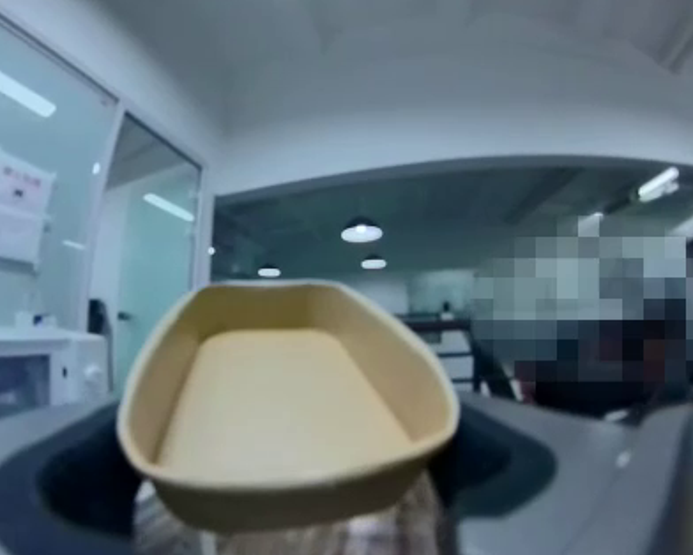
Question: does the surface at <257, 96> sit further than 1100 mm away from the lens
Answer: yes

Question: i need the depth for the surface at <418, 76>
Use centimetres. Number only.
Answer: 192.7

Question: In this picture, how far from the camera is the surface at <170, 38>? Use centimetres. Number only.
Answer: 135.9

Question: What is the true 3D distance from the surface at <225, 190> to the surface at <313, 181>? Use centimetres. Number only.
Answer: 79.7

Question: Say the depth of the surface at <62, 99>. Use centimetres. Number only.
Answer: 69.2

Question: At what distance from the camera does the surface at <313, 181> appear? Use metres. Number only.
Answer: 1.983

